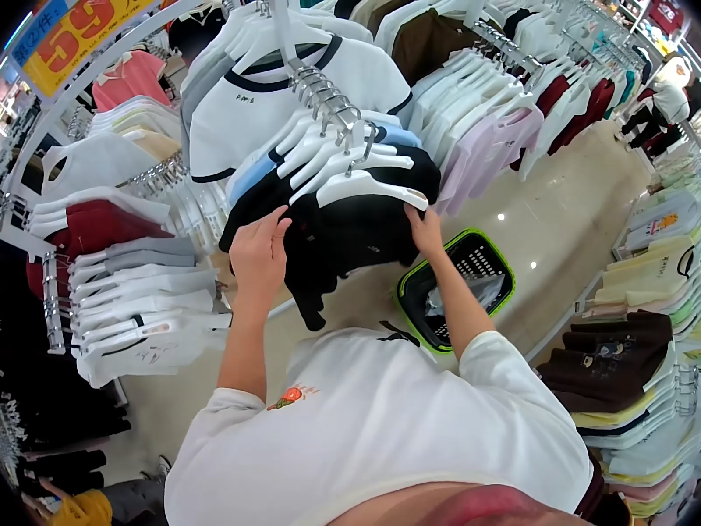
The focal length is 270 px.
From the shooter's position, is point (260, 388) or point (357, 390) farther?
point (260, 388)

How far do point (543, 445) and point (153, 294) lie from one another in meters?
0.647

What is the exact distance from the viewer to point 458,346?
1.436ft

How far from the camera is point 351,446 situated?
19.5 centimetres

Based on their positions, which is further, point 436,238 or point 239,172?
point 436,238

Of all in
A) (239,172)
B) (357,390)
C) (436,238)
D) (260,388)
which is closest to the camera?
(357,390)

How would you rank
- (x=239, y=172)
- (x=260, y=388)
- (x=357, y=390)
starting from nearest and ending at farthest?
(x=357, y=390) < (x=260, y=388) < (x=239, y=172)

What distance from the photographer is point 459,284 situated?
0.466 meters

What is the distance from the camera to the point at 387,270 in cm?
154.7

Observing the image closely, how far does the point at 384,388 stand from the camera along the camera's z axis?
287 millimetres

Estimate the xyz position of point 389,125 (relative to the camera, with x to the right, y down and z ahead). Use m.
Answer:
(0.076, -0.274, 0.484)

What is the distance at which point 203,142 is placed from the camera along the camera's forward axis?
416mm

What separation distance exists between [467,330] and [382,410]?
0.252m

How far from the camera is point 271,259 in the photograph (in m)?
0.344

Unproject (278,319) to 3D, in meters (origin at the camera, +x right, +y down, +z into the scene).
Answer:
(-0.359, 0.283, 1.293)

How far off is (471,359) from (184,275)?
1.951 ft

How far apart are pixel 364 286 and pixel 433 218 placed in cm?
96.7

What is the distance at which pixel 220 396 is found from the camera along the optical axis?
1.123 feet

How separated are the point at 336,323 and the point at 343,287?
0.212 metres

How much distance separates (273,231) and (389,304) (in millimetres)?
1129

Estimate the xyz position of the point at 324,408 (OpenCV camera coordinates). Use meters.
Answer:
(-0.028, 0.151, 0.252)

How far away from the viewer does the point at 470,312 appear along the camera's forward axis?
0.435m
